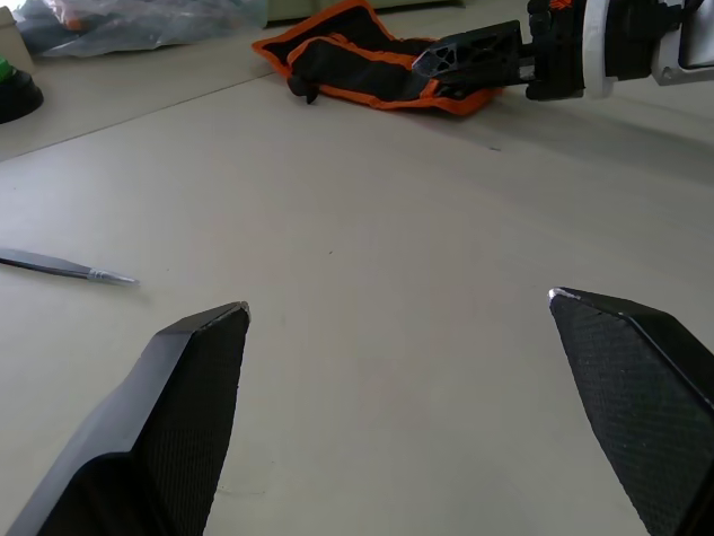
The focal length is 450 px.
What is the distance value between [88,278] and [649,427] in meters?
0.204

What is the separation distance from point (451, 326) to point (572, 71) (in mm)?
194

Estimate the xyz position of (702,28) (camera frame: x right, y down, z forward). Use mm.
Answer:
(179, -124, 229)

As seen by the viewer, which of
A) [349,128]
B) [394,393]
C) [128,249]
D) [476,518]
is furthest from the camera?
[349,128]

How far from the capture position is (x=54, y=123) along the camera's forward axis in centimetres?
30.9

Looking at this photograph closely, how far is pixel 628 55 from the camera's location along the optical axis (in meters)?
0.249

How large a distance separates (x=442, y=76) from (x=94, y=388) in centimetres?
27.4

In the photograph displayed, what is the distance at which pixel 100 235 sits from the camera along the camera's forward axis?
21.3cm

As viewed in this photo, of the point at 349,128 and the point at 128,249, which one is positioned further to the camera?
the point at 349,128

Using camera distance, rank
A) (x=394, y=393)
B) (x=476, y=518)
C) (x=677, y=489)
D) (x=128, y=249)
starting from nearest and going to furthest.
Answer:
1. (x=677, y=489)
2. (x=476, y=518)
3. (x=394, y=393)
4. (x=128, y=249)

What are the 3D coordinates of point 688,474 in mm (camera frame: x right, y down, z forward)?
(45, 28, 60)

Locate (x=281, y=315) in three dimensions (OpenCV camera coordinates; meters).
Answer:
(-0.030, 0.019, 0.176)

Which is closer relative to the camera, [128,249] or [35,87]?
[128,249]

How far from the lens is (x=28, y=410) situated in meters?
0.143

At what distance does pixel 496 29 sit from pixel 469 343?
0.211 meters

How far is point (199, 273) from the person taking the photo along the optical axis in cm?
19.4

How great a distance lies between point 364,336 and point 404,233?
0.067 metres

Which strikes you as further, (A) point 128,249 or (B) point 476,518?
(A) point 128,249

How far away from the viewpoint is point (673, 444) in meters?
0.063

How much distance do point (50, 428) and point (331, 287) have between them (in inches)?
4.20

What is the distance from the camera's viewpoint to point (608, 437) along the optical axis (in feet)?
0.261

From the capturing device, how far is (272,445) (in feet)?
0.449

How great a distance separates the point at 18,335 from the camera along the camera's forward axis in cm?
16.6
